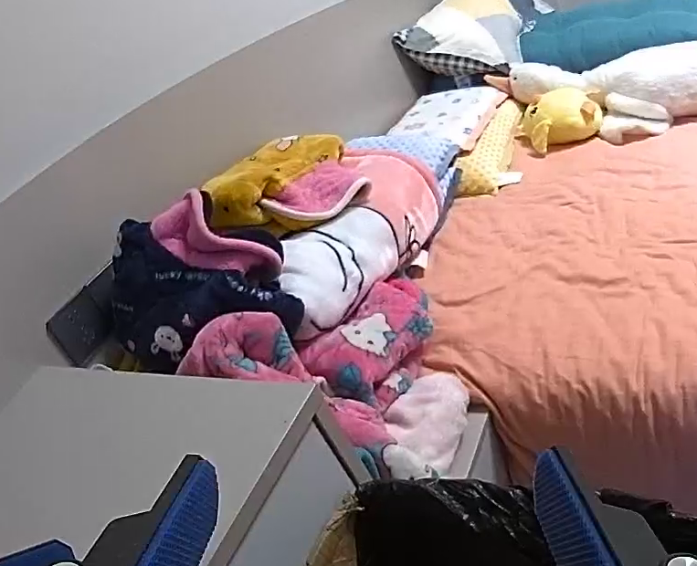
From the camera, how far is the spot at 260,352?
Approximately 25.0 inches.

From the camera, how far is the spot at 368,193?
Approximately 37.1 inches.

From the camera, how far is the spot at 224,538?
Approximately 13.4 inches.

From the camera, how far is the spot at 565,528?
Approximately 3.7 inches.

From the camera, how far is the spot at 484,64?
Approximately 63.4 inches.

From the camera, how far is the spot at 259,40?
Approximately 45.1 inches.

